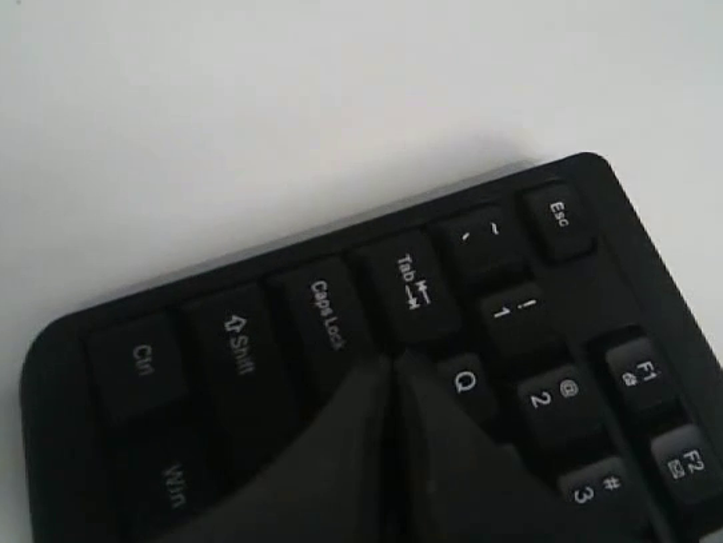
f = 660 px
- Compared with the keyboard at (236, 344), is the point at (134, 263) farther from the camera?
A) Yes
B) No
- A
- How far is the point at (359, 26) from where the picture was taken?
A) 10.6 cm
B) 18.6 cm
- B
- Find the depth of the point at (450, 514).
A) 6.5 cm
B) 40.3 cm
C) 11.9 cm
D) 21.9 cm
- A
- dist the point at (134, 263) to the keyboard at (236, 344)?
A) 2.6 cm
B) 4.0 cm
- B
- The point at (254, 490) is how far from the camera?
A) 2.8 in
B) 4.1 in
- A
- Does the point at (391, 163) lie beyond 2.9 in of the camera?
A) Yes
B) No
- A
